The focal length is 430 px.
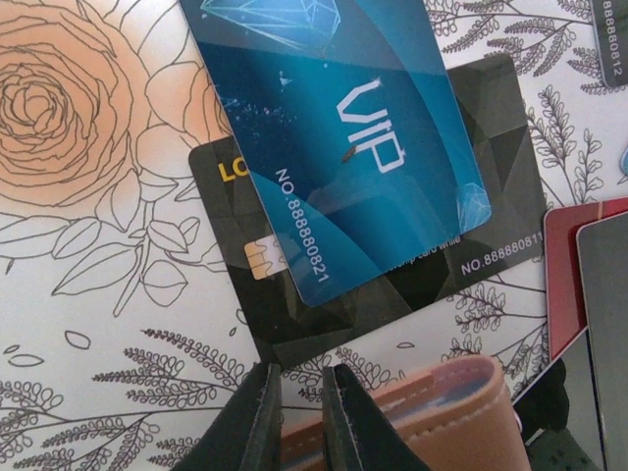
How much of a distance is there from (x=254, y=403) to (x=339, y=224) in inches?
1.71

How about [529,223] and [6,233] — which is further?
[529,223]

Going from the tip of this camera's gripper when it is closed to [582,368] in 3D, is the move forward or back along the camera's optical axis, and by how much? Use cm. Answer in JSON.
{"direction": "forward", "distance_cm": 3.1}

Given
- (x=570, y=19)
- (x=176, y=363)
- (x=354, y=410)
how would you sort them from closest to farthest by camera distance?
(x=354, y=410), (x=176, y=363), (x=570, y=19)

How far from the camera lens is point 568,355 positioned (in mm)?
124

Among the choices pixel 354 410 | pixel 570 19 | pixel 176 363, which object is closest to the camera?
pixel 354 410

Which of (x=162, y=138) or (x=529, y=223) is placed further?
(x=529, y=223)

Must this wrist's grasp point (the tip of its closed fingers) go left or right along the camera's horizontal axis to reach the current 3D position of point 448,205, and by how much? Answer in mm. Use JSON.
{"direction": "right", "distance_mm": 36}

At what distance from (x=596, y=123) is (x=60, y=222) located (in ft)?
0.45

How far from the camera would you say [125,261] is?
0.09 metres

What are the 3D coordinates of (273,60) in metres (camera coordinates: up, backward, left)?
(0.038, -0.091, 0.009)

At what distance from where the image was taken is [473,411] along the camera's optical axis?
0.317ft

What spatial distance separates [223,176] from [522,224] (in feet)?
0.26

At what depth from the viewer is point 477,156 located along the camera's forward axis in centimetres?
10.9

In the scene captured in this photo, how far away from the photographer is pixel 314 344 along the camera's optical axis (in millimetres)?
100

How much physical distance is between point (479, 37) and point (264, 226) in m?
0.07

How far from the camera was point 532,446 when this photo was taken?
124mm

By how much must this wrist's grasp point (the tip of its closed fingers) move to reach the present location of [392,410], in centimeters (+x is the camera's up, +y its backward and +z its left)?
(-0.7, -0.6, -2.1)

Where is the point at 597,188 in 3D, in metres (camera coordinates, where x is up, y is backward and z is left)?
(0.013, -0.123, -0.080)

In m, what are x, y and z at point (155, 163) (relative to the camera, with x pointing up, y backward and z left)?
(0.015, -0.086, 0.033)

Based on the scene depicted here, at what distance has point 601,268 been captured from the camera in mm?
124

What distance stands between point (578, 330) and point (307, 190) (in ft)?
0.30

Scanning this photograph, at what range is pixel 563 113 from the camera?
117 mm

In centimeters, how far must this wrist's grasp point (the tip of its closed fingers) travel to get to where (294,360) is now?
0.7

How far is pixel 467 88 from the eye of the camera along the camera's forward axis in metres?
0.11

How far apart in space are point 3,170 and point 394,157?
0.08 meters
